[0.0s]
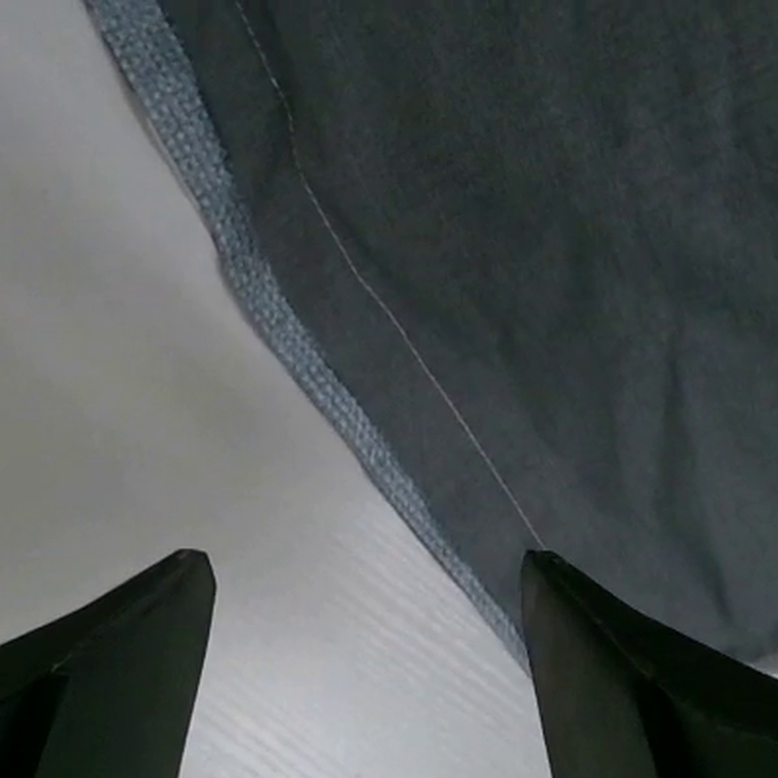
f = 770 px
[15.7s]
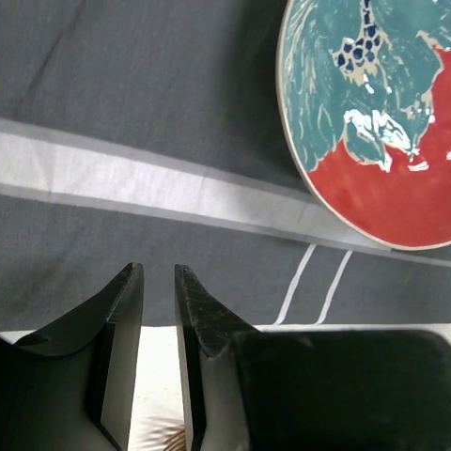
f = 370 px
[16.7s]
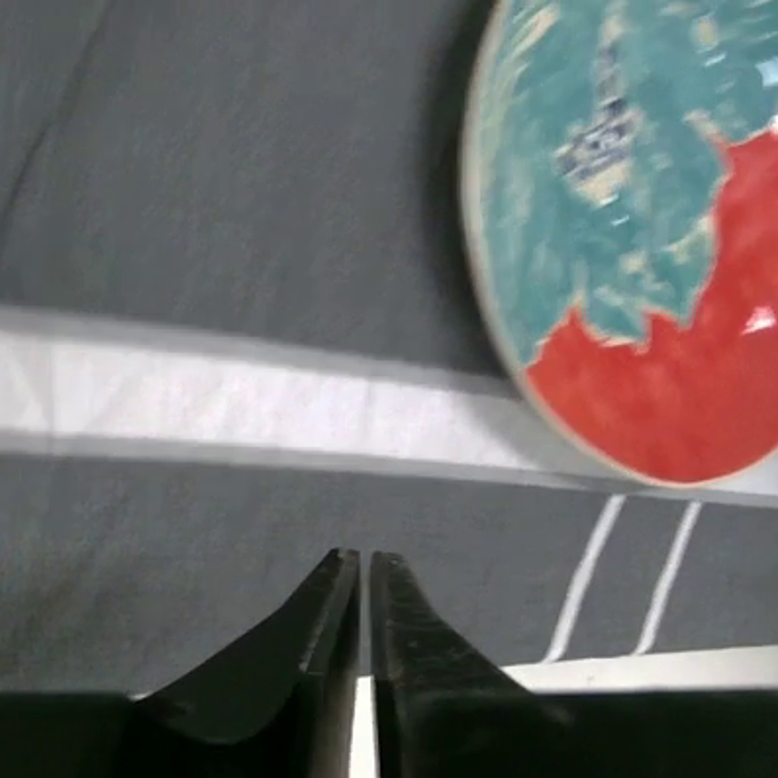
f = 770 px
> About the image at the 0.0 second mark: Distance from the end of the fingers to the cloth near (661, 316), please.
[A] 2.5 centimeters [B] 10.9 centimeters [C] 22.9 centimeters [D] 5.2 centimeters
B
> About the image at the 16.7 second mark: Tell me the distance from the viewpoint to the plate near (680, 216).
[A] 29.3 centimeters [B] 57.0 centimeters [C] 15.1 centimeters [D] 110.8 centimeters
A
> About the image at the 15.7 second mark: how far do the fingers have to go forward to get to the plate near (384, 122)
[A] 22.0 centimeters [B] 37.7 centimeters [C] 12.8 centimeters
C
